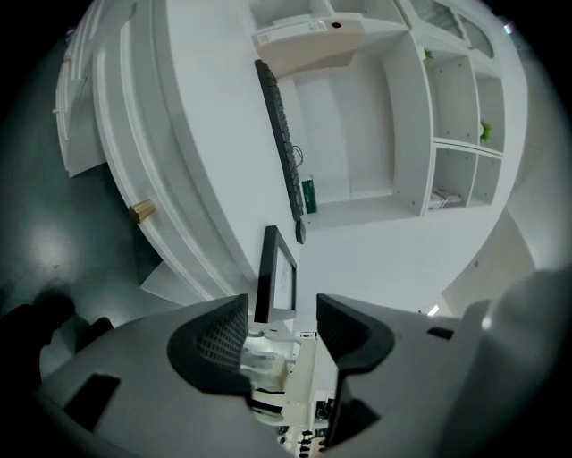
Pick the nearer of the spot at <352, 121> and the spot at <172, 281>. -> The spot at <172, 281>, it seems.
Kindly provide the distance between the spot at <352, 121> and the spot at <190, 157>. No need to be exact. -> approx 72 centimetres
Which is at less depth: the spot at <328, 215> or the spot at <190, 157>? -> the spot at <190, 157>
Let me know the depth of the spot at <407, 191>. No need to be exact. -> Looks like 47 centimetres.
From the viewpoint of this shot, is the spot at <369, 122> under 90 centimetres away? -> Yes
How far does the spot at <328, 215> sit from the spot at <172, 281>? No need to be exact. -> They're about 72 centimetres apart.
